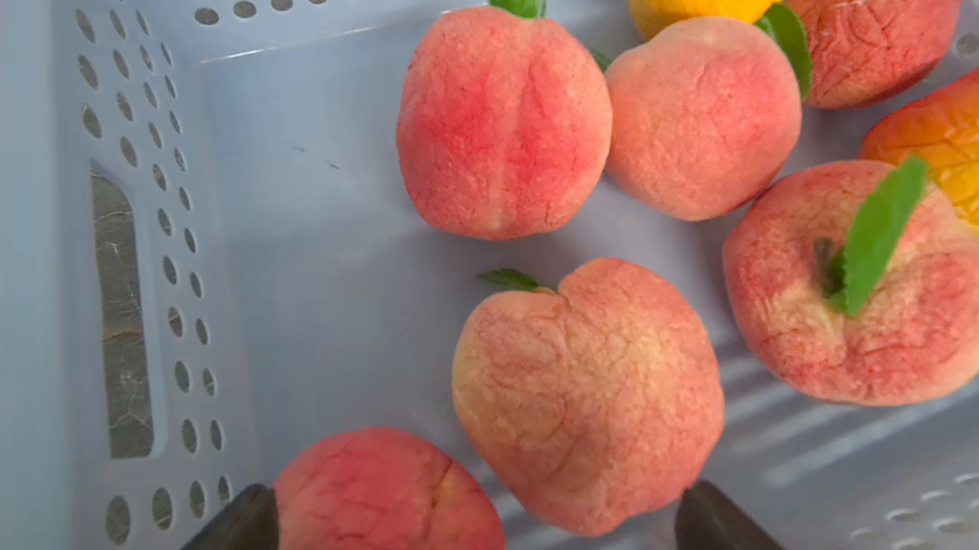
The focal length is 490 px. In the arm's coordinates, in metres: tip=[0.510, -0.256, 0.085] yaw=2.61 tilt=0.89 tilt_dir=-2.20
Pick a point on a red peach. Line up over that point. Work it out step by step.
Red peach: pixel (385, 542)
Spot straight below the gripper: (464, 495)
Error right in the picture ~ -0.018 m
Error up in the picture ~ -0.008 m
Picture right, in the arm's axes = (cos(yaw), sin(yaw)) = (cos(2.61), sin(2.61)) = (-0.862, 0.507)
Picture up, in the arm's axes = (-sin(yaw), cos(yaw)) = (-0.507, -0.862)
Move = error right * picture right + error up * picture up = -0.018 * (-0.862, 0.507) + (-0.008) * (-0.507, -0.862) = (0.020, -0.002) m
Goal = tip + move = (0.510, -0.256) + (0.020, -0.002) = (0.530, -0.258) m
Distance to move = sqrt(0.020**2 + (-0.002)**2) = 0.02010 m
Already lined up (within 0.02 m)? 0.02010 >= 0.02, so no
